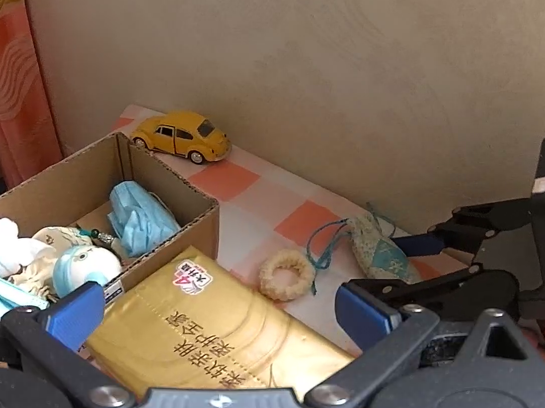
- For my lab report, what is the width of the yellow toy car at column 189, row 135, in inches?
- Approximately 2.0 in
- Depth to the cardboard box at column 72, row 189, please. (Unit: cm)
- Approximately 32.1 cm
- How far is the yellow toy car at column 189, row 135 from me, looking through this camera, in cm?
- Approximately 40.3 cm
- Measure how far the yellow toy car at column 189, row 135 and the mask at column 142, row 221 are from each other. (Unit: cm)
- Approximately 15.4 cm
